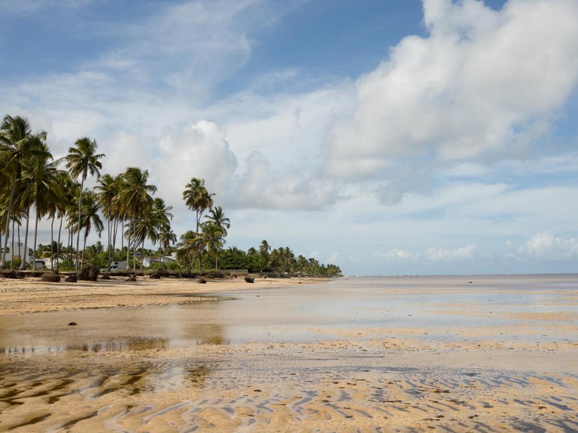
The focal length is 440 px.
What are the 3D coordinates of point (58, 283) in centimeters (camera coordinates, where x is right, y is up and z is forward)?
(-1918, -559, 3694)

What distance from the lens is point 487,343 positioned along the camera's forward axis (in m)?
11.4

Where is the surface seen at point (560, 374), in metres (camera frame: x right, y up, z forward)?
(4.82, -2.82, 7.66)

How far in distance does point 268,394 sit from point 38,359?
555 cm

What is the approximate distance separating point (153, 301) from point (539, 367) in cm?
2307

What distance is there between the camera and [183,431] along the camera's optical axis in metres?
4.60

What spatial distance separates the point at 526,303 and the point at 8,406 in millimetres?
28660

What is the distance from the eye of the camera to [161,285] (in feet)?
167

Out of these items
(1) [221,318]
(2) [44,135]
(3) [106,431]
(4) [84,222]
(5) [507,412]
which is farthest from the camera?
(4) [84,222]

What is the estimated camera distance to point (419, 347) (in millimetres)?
10923

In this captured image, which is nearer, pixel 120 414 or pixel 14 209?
pixel 120 414

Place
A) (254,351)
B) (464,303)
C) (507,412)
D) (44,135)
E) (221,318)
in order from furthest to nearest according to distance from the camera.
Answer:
(44,135) > (464,303) > (221,318) > (254,351) > (507,412)

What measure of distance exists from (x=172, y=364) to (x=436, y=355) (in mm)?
5712

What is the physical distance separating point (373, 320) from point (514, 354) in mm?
8303

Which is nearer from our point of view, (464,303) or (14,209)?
(464,303)

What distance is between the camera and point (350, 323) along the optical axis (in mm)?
16790

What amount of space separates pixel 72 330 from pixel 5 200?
53163mm

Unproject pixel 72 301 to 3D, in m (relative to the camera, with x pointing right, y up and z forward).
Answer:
(-12.37, -4.86, 25.38)

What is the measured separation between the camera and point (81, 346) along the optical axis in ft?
35.3

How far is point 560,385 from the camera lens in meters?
6.90

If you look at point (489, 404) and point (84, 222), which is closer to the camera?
point (489, 404)

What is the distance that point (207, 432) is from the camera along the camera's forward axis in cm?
460

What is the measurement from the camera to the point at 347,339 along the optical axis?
12423mm
